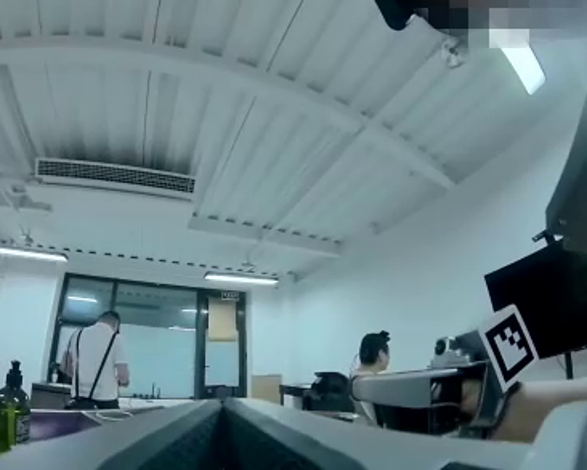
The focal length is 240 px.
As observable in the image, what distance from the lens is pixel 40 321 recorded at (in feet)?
9.247

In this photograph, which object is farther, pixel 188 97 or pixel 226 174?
pixel 226 174

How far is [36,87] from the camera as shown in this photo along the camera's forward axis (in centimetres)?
126.2

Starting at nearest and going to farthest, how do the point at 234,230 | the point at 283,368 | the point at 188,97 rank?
the point at 188,97, the point at 234,230, the point at 283,368

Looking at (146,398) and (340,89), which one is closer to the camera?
(340,89)

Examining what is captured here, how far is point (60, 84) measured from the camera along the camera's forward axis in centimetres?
136.6

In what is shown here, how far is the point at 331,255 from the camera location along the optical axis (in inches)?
182.67

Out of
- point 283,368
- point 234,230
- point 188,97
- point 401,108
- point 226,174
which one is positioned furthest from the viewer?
point 283,368

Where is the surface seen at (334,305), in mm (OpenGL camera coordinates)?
(813, -1318, -4566)

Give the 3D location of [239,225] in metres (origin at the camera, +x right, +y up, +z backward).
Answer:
(-0.869, 0.172, -3.934)

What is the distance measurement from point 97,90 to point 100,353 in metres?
2.295

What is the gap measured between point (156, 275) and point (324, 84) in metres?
4.740

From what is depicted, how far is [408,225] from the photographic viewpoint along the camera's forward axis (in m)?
3.788

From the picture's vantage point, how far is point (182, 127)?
2218mm

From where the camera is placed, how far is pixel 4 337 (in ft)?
7.167

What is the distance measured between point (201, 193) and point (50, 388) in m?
3.774

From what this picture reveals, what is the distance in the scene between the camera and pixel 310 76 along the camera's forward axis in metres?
2.013

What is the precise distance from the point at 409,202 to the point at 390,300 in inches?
59.57

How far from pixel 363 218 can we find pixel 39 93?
448.3 centimetres

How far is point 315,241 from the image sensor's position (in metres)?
4.570

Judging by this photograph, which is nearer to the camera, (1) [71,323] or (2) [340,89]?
(2) [340,89]

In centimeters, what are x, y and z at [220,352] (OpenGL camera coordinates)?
(-151.5, -256.3, -468.3)

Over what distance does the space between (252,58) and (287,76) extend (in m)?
0.336
